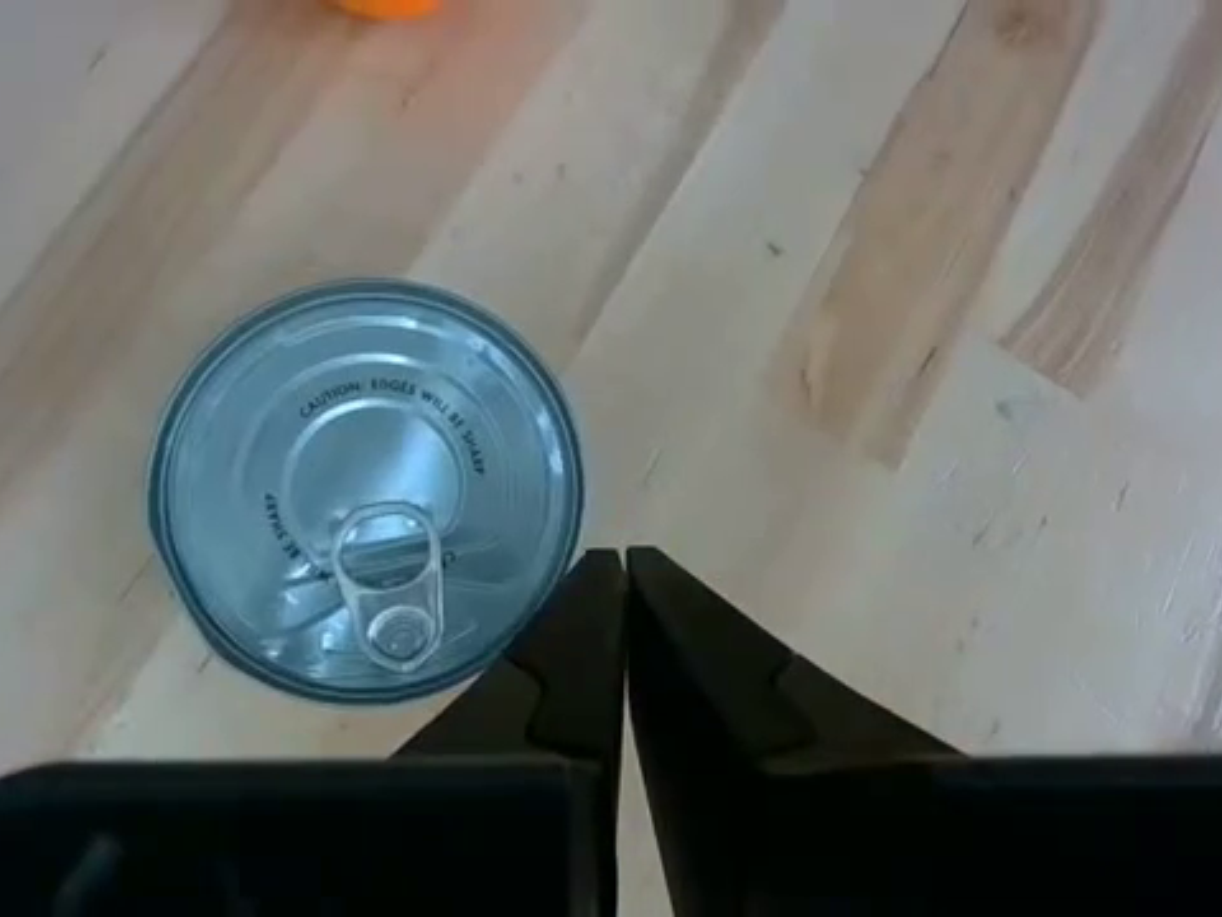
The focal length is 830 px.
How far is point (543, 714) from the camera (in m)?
0.065
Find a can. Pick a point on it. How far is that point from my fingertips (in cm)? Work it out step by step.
Where the fingertips would meet: at (641, 591), depth ~ 10.9 cm
Can: at (365, 475), depth ~ 16.7 cm
Forward = object depth - fingertip depth = 16.7 - 10.9 = 5.8 cm
Right of the fingertips ~ -5.0 cm
Down from the fingertips ~ -1.3 cm
Straight-line distance = sqrt(forward**2 + right**2 + down**2) = sqrt(5.8**2 + (-5.0)**2 + (-1.3)**2) = 7.8 cm
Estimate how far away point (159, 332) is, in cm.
19.6
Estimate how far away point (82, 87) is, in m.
0.206
